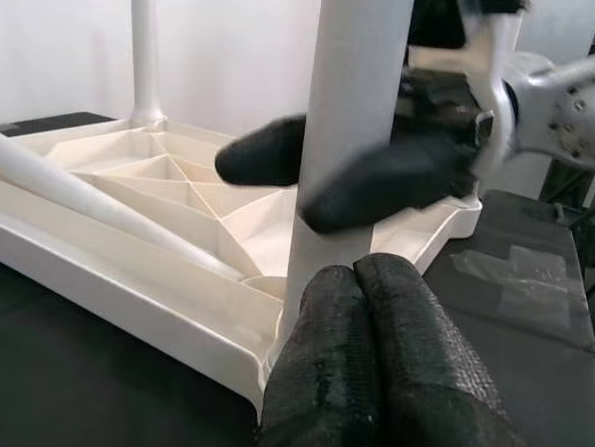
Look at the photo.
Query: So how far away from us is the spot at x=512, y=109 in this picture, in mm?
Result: 229 mm
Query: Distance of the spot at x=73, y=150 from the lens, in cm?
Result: 51.3 cm
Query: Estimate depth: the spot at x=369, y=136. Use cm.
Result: 15.8 cm
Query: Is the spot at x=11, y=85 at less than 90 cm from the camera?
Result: yes
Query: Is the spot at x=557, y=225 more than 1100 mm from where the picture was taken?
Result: no
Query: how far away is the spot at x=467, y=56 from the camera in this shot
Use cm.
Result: 19.8 cm
